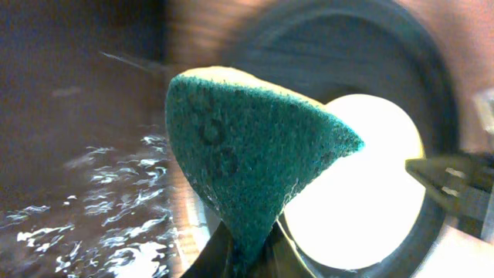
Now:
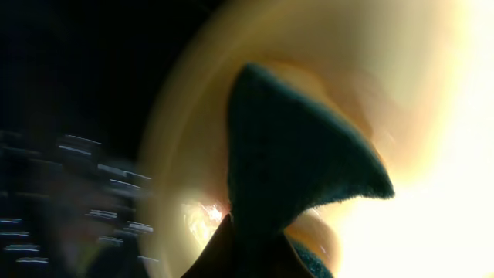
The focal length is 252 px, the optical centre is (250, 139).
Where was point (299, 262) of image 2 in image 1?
on the gripper
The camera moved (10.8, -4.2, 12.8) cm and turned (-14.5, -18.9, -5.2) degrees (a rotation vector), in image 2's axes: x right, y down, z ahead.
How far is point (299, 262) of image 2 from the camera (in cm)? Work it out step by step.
Same point in image 1: it moves with the camera, so can't triangulate
Depth ≈ 6.1 cm
